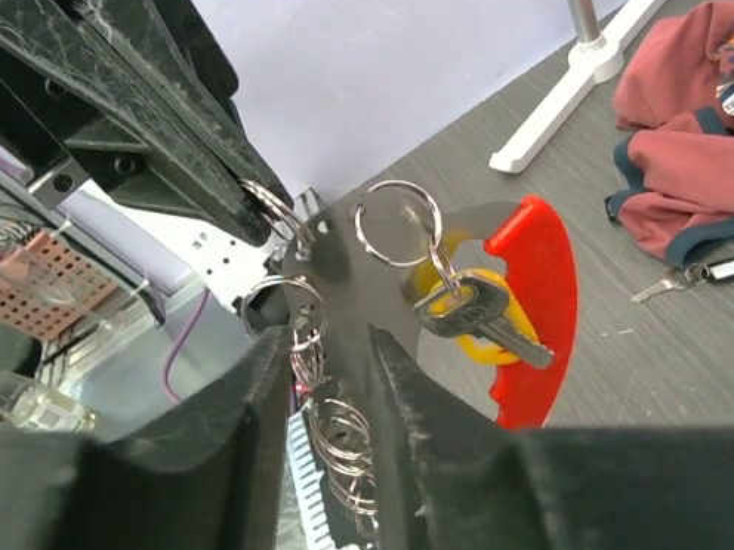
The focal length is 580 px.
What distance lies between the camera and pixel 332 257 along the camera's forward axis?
164mm

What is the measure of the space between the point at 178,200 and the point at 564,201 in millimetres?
512

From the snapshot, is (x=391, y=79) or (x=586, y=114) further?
(x=391, y=79)

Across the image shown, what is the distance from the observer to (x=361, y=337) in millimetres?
169

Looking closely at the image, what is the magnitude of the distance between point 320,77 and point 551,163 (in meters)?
0.32

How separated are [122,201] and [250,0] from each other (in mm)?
586

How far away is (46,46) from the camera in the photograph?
0.13 meters

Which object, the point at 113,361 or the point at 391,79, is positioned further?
the point at 113,361

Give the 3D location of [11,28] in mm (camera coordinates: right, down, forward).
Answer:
(-84, -58, 131)

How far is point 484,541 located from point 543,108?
692 millimetres

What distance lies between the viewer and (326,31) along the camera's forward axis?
2.388 feet

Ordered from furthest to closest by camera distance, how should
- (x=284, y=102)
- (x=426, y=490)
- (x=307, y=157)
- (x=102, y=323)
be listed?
1. (x=102, y=323)
2. (x=307, y=157)
3. (x=284, y=102)
4. (x=426, y=490)

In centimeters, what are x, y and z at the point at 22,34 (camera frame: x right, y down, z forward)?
(-8.1, -5.7, 13.1)

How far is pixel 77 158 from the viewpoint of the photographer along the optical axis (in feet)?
0.56

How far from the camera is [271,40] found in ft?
2.35

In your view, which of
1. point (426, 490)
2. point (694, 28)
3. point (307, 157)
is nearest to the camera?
point (426, 490)

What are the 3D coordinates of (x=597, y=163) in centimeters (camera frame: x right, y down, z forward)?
(24.0, -11.7, 61.8)

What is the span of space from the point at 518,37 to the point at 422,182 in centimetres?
25.6

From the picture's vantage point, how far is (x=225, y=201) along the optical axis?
14.3cm

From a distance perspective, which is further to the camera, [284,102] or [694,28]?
[284,102]

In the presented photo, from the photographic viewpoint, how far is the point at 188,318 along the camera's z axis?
0.84 m

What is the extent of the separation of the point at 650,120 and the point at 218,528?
60.7 centimetres

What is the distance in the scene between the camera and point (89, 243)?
0.79 meters
